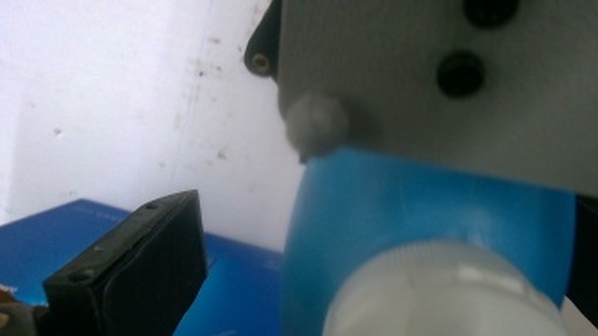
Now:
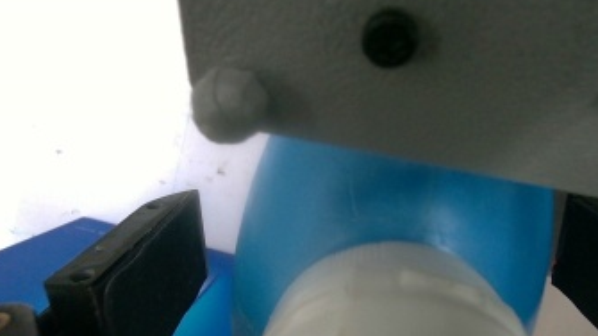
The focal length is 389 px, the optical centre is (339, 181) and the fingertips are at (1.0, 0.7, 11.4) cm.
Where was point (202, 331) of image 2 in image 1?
[203, 312]
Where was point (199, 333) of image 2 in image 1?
[199, 314]
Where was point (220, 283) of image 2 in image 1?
[219, 266]
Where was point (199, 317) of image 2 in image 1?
[199, 298]
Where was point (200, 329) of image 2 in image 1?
[201, 310]
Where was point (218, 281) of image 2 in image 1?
[217, 265]
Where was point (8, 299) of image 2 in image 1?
[4, 276]
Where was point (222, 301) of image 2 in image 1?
[223, 284]
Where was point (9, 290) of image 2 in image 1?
[5, 265]
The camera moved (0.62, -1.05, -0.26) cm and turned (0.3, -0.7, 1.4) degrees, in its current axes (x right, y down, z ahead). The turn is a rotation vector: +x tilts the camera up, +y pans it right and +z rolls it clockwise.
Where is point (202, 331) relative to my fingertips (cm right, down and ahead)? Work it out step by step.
Same point in image 1: (203, 312)
Lens distortion: small
Without the rotation = (203, 312) rotated by (-0.3, 0.7, -1.4) degrees = (211, 317)
Parallax in y = 317 - 331 = -14 px
Pixels from centre = 317 - 181 = 136 px
Depth = (focal length × move down - pixels from centre × move ahead) / parallax = (389 × (-1.05) - 136 × (-0.26)) / (-14) = (-408.45 - (-35.36)) / (-14) = -373.09 / (-14) = 26.6 cm
Right of the camera = (x - centre x) × depth / focal length = (202 - 339) × 26.6 / 389 = -9.4 cm
Down from the camera = (y - centre y) × depth / focal length = (331 - 181) × 26.6 / 389 = 10.3 cm
From the fingertips = (right, down, depth) - fingertips = (-9.4, 10.3, 26.6) - (1.0, 0.7, 11.4) = (-10.4, 9.6, 15.2) cm
Between the fingers? no
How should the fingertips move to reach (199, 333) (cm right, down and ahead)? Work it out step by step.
Same point in image 1: (199, 314)
Lens distortion: small
Without the rotation = (199, 314) rotated by (-0.3, 0.7, -1.4) degrees = (207, 319)
Parallax in y = 319 - 333 = -14 px
Pixels from centre = 319 - 181 = 138 px
Depth = (focal length × move down - pixels from centre × move ahead) / parallax = (389 × (-1.05) - 138 × (-0.26)) / (-14) = (-408.45 - (-35.88)) / (-14) = -372.57 / (-14) = 26.6 cm
Right of the camera ≈ -9.7 cm
Down from the camera ≈ 10.5 cm
From the fingertips = (right, down, depth) - fingertips = (-9.7, 10.5, 26.6) - (1.0, 0.7, 11.4) = (-10.7, 9.8, 15.2) cm
Between the fingers? no
